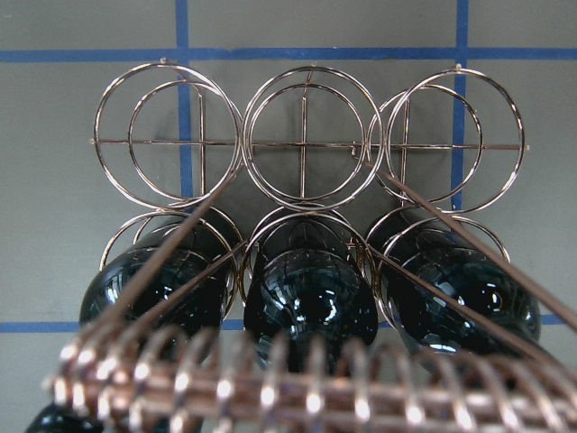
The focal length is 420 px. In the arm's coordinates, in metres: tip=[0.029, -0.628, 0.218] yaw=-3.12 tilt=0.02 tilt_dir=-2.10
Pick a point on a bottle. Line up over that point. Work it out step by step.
Bottle: pixel (309, 290)
Where the gripper would land: (315, 335)
Error right in the picture ≈ -0.002 m
Error up in the picture ≈ 0.019 m
Picture right, in the arm's axes = (cos(yaw), sin(yaw)) = (cos(-3.12), sin(-3.12)) = (-1.000, -0.022)
Picture up, in the arm's axes = (-sin(yaw), cos(yaw)) = (0.022, -1.000)
Move = error right × picture right + error up × picture up = -0.002 × (-1.000, -0.022) + 0.019 × (0.022, -1.000) = (0.002, -0.019) m
Target = tip + move = (0.029, -0.628) + (0.002, -0.019) = (0.031, -0.647) m
Length of the move = √(0.002² + (-0.019)²) = 0.019 m
Lined up before the move (within 0.02 m)? 0.019 < 0.02, so yes
